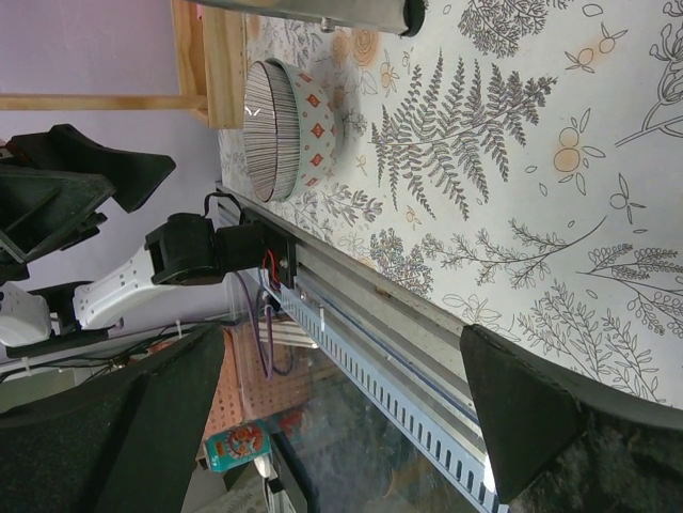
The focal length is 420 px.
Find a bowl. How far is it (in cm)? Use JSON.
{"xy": [261, 154], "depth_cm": 40.3}
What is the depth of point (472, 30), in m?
0.228
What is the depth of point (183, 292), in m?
0.865
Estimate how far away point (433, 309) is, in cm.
29.9
